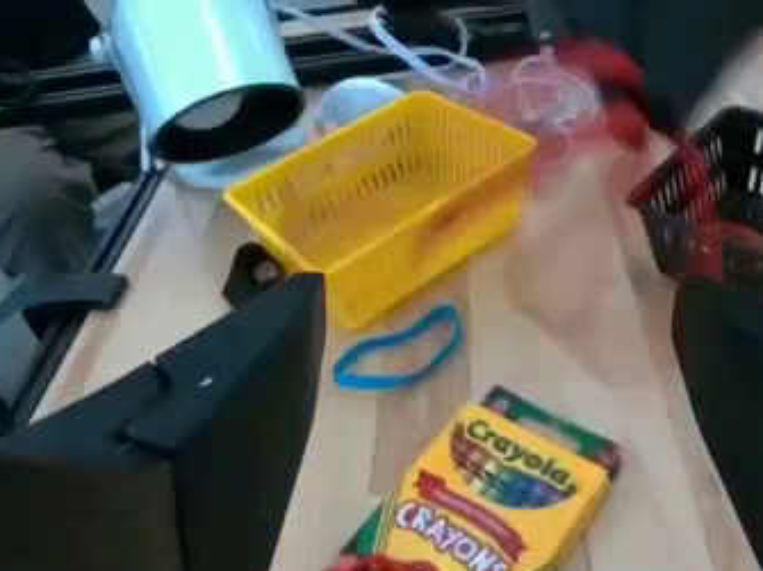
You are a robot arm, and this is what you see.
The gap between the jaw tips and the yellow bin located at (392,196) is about 396 millimetres.
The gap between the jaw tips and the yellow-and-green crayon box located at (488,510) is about 218 millimetres.
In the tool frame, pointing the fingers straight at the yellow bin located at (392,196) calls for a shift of 37 millimetres left and 133 millimetres down.
